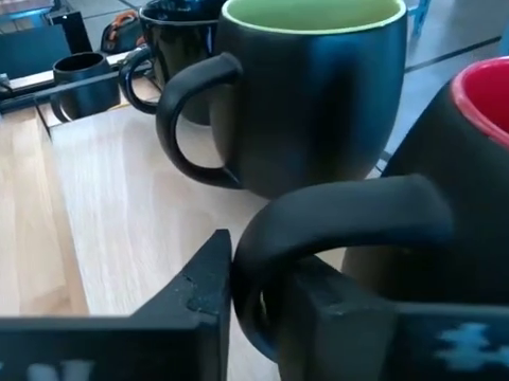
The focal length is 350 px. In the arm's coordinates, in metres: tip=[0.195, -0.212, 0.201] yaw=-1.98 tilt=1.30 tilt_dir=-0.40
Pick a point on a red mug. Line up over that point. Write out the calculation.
Red mug: at (505, 159)
Spot straight below the gripper: (241, 362)
Gap right in the picture ≈ 0.050 m
Gap up in the picture ≈ -0.019 m (as if seen from straight overhead; perspective puts the point's pixel above the landing spot)
Picture right, in the arm's axes = (cos(yaw), sin(yaw)) = (cos(-1.98), sin(-1.98)) = (-0.398, -0.917)
Picture up, in the arm's axes = (-sin(yaw), cos(yaw)) = (0.917, -0.398)
Move = gap right * picture right + gap up * picture up = 0.050 * (-0.398, -0.917) + (-0.019) * (0.917, -0.398) = (-0.037, -0.038) m
New position = tip + move = (0.195, -0.212) + (-0.037, -0.038) = (0.158, -0.250) m
Distance to move = sqrt((-0.037)^2 + (-0.038)^2) = 0.053 m
Lined up before the move (within 0.02 m)? 0.053 >= 0.02, so no
